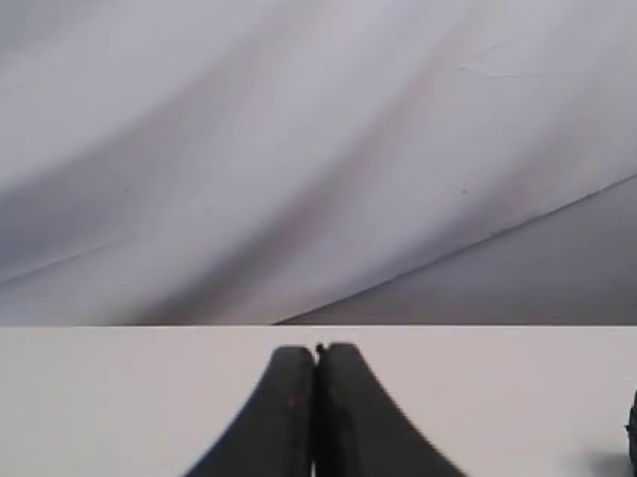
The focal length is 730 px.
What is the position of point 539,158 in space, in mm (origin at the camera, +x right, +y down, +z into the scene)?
(281, -102, 941)

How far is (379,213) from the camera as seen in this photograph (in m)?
0.95

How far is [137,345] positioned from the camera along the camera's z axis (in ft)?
2.24

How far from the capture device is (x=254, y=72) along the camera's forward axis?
2.882 ft

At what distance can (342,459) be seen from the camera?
84mm

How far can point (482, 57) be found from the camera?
895mm

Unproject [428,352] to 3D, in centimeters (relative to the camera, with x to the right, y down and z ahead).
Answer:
(9.9, 10.2, 65.9)

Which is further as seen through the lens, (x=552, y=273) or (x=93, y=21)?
(x=552, y=273)

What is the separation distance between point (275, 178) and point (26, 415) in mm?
444

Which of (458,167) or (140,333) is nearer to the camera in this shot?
(140,333)

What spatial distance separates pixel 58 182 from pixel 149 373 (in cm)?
37.7

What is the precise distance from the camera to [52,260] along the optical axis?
3.080 ft

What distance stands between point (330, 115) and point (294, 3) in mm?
137

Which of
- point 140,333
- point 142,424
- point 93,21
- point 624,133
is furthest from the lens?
point 624,133

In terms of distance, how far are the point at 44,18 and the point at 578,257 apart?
73.4cm

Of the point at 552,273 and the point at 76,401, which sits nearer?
the point at 76,401

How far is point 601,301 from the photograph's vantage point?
1012mm

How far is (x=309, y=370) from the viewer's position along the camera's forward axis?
10.6 cm

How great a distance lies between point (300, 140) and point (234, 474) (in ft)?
2.76

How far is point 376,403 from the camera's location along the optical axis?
3.79 inches

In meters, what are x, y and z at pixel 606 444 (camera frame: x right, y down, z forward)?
(0.202, 0.145, 0.524)

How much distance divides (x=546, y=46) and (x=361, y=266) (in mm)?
355

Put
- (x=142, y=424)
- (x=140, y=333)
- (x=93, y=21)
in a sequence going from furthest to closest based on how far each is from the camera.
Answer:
(x=93, y=21), (x=140, y=333), (x=142, y=424)
